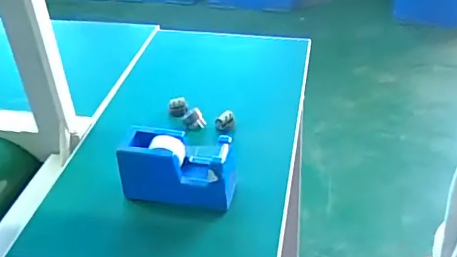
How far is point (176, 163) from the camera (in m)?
0.57
